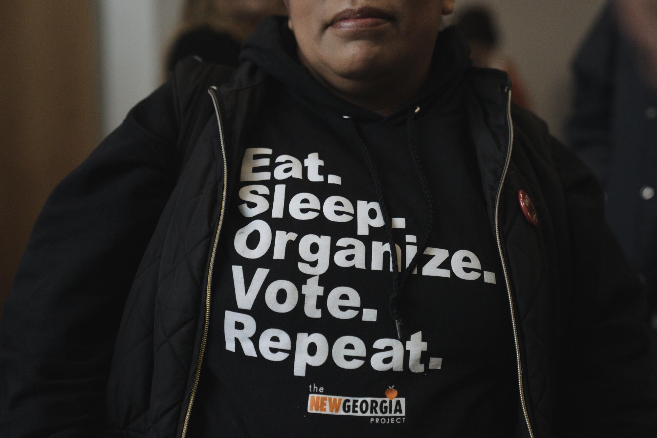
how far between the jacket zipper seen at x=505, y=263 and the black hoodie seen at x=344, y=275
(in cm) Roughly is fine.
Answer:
15
